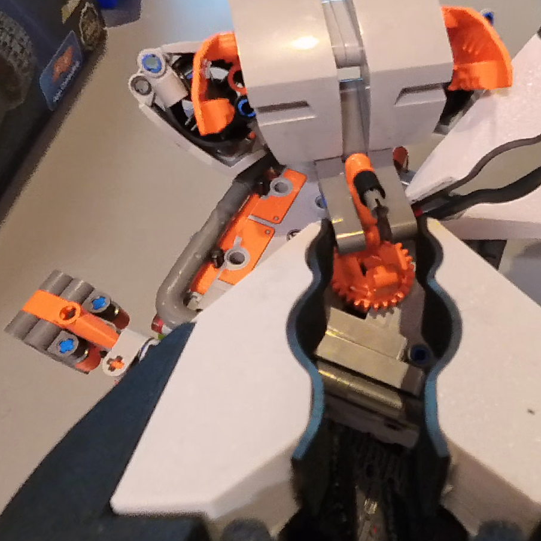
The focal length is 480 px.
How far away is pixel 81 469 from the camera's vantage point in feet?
0.24

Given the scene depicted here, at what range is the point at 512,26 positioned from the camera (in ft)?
1.34

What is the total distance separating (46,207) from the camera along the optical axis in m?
0.32

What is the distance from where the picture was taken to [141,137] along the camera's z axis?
0.35m
